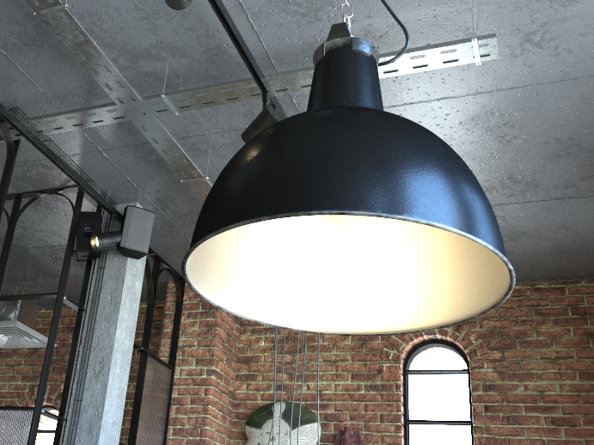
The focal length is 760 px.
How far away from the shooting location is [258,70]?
287 cm

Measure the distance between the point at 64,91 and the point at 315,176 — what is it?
2.51 metres

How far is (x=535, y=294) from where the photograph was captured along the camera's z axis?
4931 millimetres

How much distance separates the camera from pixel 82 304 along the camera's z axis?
4.05 m

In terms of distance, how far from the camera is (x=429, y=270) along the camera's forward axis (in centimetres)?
147

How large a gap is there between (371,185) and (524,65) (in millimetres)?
2208

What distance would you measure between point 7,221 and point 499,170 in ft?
8.66

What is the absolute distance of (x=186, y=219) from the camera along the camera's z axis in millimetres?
4421

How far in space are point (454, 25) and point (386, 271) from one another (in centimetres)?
162

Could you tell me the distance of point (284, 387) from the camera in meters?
5.12

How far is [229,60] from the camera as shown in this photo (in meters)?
3.07

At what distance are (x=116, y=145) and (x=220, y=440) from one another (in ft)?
7.24

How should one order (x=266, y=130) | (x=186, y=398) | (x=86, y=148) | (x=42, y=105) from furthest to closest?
(x=186, y=398)
(x=86, y=148)
(x=42, y=105)
(x=266, y=130)

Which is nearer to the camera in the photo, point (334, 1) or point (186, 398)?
point (334, 1)

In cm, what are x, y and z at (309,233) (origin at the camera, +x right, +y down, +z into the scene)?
(2, 2, 153)

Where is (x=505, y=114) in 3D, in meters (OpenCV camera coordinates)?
(0.87, -0.46, 3.37)

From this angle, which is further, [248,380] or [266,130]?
[248,380]

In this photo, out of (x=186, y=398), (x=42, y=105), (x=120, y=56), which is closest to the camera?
(x=120, y=56)

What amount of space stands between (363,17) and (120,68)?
1.03 meters

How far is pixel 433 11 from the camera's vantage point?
9.18ft

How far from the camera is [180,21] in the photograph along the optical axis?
9.38 feet

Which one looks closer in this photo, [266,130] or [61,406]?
[266,130]

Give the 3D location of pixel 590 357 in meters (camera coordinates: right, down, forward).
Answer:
(1.67, 0.78, 4.68)
